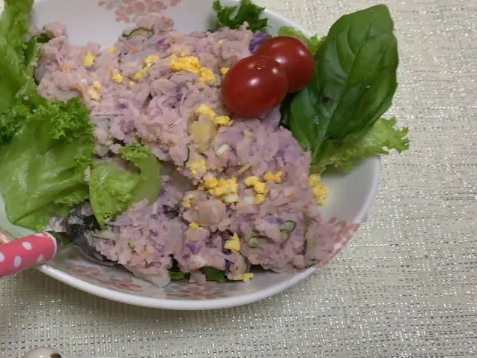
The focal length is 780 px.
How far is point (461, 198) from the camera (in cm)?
45.3
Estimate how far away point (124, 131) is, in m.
0.394
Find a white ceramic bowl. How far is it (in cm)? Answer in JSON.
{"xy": [117, 281], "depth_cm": 37.6}
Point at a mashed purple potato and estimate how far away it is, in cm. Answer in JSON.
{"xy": [196, 151], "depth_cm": 38.3}
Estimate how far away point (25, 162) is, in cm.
39.6
